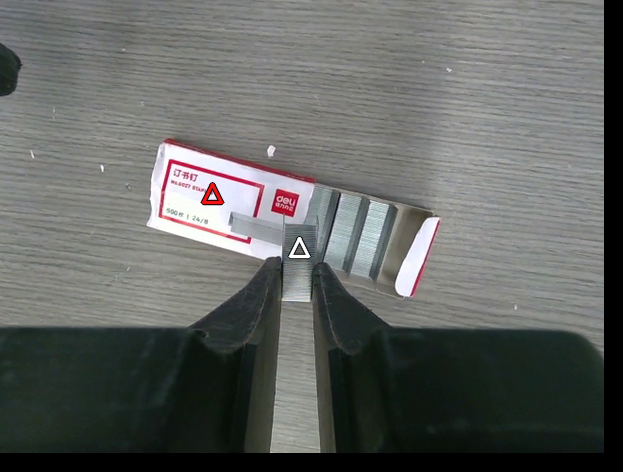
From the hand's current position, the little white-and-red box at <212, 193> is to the left.
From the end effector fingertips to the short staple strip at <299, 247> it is 15 mm.
